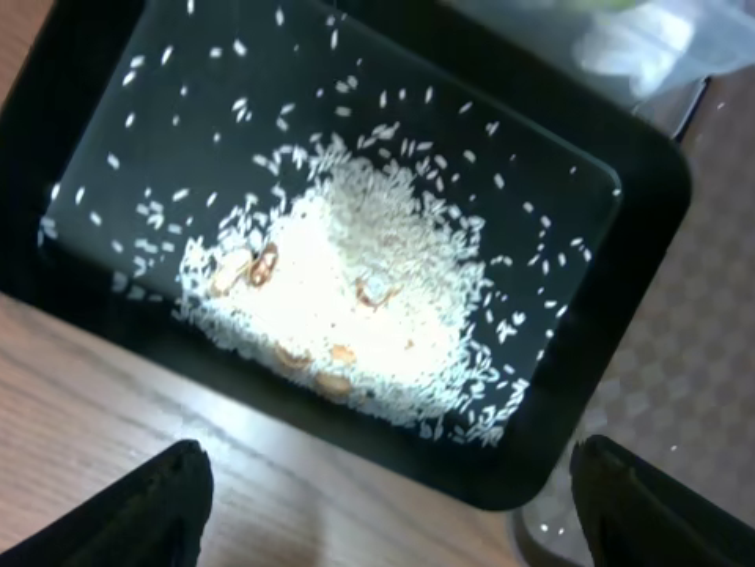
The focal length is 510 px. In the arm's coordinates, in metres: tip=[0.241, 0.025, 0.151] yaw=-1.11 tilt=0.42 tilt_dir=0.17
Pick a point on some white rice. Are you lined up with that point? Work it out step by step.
White rice: pixel (338, 300)
Spot straight below the gripper: (344, 335)
Gap right in the picture ≈ -0.003 m
Gap up in the picture ≈ 0.017 m
Picture right, in the arm's axes = (cos(yaw), sin(yaw)) = (cos(-1.11), sin(-1.11)) = (0.445, -0.896)
Picture up, in the arm's axes = (-sin(yaw), cos(yaw)) = (0.896, 0.445)
Move = gap right * picture right + gap up * picture up = -0.003 * (0.445, -0.896) + 0.017 * (0.896, 0.445) = (0.014, 0.010) m
New position = tip + move = (0.241, 0.025) + (0.014, 0.010) = (0.255, 0.035) m
Length of the move = sqrt(0.014^2 + 0.010^2) = 0.017 m
Lined up (within 0.02 m)? 0.017 < 0.02, so yes
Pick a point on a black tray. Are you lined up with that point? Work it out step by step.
Black tray: pixel (40, 237)
Spot straight below the gripper: (344, 335)
Gap right in the picture ≈ -0.140 m
Gap up in the picture ≈ 0.046 m
Picture right, in the arm's axes = (cos(yaw), sin(yaw)) = (cos(-1.11), sin(-1.11)) = (0.445, -0.896)
Picture up, in the arm's axes = (-sin(yaw), cos(yaw)) = (0.896, 0.445)
Move = gap right * picture right + gap up * picture up = -0.140 * (0.445, -0.896) + 0.046 * (0.896, 0.445) = (-0.021, 0.146) m
New position = tip + move = (0.241, 0.025) + (-0.021, 0.146) = (0.220, 0.171) m
Length of the move = sqrt((-0.021)^2 + 0.146^2) = 0.148 m
Lined up (within 0.02 m)? 0.148 >= 0.02, so no
